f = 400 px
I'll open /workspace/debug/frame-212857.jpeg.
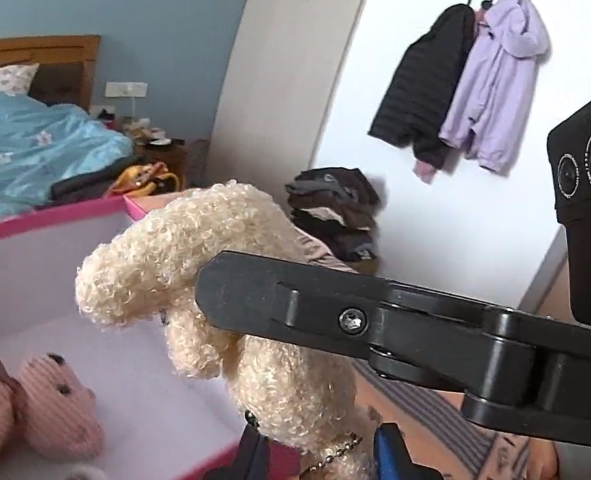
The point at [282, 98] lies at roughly 2.02 meters from the camera.
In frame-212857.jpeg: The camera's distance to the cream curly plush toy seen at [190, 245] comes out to 0.10 meters.
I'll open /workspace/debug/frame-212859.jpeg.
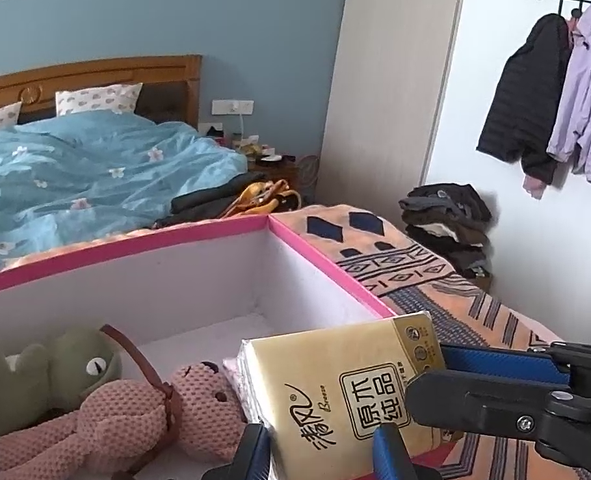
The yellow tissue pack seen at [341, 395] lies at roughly 0.12 meters from the camera.
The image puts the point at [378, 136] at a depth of 2.11 meters.
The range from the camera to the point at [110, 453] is 0.18 meters.
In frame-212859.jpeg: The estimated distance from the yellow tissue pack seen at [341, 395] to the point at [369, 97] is 2.21 meters.
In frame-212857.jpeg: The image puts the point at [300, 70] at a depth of 1.92 meters.
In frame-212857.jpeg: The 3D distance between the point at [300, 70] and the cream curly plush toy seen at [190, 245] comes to 2.02 meters.
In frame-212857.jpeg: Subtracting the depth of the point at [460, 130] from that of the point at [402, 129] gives 0.22 meters.
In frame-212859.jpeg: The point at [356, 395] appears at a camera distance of 0.12 meters.
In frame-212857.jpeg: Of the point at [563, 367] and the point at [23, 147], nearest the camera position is the point at [563, 367].
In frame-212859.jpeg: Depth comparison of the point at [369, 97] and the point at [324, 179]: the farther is the point at [324, 179].
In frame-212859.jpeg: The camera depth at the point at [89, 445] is 0.19 meters.
